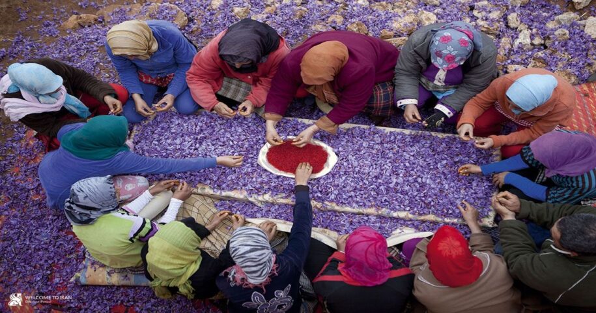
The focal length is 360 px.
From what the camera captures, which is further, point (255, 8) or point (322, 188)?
point (255, 8)

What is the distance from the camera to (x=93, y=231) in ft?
8.13

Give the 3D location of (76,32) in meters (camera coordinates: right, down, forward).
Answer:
(-2.67, -1.49, 4.33)

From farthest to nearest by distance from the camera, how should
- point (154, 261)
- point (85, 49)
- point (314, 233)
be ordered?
point (85, 49) > point (314, 233) > point (154, 261)

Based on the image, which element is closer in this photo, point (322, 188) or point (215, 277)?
point (215, 277)

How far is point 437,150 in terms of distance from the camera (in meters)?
3.04

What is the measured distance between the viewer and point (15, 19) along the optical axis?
172 inches

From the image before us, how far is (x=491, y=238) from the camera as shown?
2.65 metres

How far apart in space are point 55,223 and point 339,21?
3442 millimetres

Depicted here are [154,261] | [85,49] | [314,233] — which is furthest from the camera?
[85,49]

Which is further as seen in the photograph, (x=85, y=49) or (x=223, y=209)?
(x=85, y=49)

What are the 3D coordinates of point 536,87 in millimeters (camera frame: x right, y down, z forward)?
(1645, -479, 2480)

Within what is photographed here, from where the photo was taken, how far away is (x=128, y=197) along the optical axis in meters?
2.88

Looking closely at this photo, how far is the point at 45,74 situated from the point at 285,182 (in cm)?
202

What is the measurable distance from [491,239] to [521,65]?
78.3 inches

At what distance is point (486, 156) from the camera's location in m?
3.01

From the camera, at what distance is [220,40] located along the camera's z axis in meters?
2.94

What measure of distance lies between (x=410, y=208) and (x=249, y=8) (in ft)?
9.68

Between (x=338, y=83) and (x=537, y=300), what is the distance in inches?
79.7

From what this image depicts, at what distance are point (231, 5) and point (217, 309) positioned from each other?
332cm

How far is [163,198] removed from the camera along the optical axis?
2930 millimetres

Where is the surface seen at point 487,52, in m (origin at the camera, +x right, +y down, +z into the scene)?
(1.50, -0.82, 2.84)

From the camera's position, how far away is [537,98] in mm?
2484
